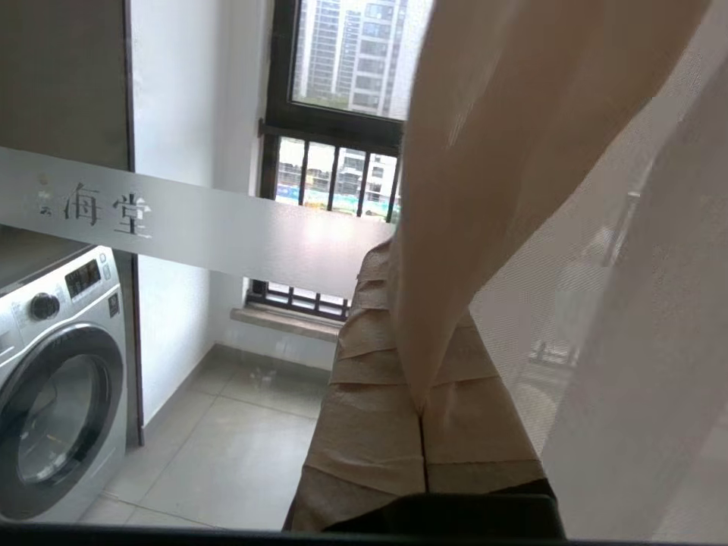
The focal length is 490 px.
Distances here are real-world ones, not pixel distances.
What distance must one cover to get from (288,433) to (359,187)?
941mm

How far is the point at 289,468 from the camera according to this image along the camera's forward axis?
1.650m

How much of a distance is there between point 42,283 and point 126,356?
0.383m

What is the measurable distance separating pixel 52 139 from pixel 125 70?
258mm

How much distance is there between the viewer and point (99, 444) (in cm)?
128.2

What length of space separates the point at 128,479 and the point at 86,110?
3.531ft

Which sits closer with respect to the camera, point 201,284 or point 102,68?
point 102,68

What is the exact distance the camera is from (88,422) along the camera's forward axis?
1221 millimetres

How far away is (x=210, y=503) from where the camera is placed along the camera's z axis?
1.479m

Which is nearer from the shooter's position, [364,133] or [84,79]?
[84,79]

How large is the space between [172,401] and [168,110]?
95.7 cm

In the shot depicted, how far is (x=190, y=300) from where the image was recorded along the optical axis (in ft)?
5.537

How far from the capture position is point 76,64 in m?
1.168

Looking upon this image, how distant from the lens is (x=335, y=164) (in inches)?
73.22

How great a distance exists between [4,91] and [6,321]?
0.619 meters

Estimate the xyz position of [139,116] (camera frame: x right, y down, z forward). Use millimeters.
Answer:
(-561, -390, 1238)

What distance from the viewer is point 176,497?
4.871 ft

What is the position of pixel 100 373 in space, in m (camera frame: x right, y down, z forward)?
(-0.652, 0.251, 1.221)

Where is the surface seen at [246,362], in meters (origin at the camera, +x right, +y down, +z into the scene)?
(-0.470, 0.365, 1.998)

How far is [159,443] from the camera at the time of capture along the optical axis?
1643 millimetres

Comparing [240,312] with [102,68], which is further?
[240,312]
